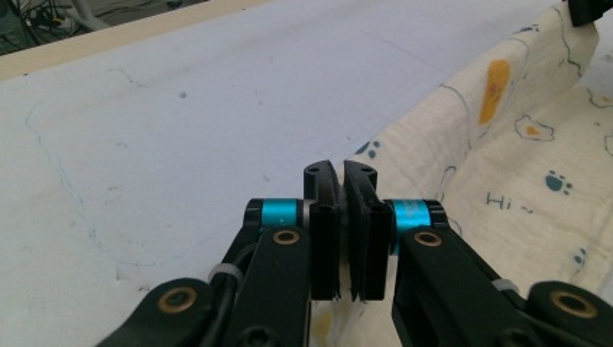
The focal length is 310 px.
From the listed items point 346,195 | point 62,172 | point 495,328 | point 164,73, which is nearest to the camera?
point 495,328

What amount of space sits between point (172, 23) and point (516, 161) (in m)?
0.320

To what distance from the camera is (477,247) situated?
0.170 m

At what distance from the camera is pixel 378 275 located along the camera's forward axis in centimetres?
8.2

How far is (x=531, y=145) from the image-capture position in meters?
0.220

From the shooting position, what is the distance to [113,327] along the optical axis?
0.134m

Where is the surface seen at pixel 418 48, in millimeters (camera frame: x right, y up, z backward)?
(109, 123, -306)

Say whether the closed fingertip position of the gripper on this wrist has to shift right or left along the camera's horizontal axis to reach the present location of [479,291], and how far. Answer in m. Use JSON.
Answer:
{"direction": "right", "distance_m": 0.021}

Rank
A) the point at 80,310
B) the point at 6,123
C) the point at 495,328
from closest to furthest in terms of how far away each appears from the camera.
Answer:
the point at 495,328 < the point at 80,310 < the point at 6,123

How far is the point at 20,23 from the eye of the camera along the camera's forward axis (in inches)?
47.35

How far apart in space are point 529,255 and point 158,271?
7.65 inches

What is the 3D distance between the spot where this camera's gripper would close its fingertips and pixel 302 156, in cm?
9.4

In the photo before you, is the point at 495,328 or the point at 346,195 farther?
the point at 346,195

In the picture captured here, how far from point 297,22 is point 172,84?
0.151 metres

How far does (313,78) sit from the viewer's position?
261 mm

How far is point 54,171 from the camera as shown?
184 mm

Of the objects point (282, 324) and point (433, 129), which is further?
point (433, 129)

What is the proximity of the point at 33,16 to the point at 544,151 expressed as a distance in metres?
1.809

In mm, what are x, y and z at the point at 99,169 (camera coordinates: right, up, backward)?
(-125, 2, -187)

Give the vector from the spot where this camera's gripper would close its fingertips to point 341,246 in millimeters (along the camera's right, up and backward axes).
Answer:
(1, -14, 21)

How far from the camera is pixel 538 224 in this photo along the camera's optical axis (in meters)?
0.182

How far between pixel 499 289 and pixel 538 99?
0.242 metres

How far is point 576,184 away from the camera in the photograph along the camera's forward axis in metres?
0.203

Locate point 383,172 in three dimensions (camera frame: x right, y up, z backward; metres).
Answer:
(0.034, 0.000, -0.137)

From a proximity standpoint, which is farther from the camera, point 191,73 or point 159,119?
point 191,73

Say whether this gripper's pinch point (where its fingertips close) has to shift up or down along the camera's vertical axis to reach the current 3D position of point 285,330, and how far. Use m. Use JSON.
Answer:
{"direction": "down", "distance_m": 0.017}

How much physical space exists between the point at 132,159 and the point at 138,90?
0.237 feet
